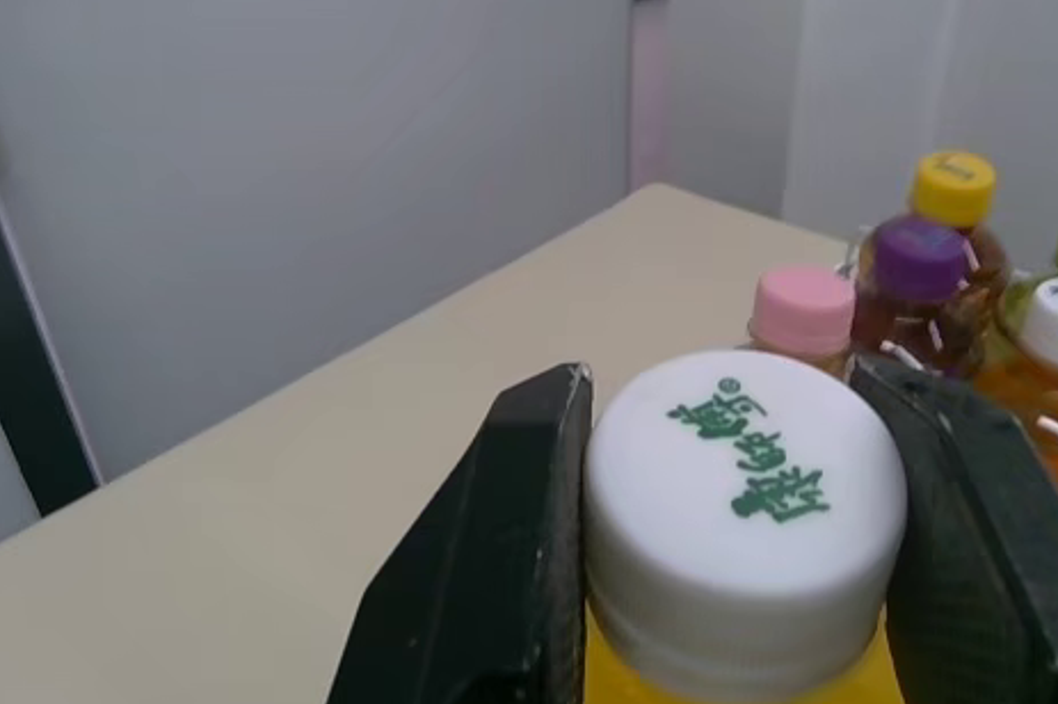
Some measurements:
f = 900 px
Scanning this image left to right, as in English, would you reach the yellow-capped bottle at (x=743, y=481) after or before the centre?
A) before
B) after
B
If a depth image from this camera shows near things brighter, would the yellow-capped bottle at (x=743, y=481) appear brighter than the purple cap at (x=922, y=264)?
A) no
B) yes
B
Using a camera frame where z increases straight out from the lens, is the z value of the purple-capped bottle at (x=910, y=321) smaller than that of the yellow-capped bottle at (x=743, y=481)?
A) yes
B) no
B
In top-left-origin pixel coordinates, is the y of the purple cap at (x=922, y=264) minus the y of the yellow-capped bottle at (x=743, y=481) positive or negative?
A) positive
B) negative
B
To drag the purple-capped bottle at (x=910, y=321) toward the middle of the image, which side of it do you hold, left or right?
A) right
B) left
B
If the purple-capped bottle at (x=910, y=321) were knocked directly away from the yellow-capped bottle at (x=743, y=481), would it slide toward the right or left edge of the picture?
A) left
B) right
B
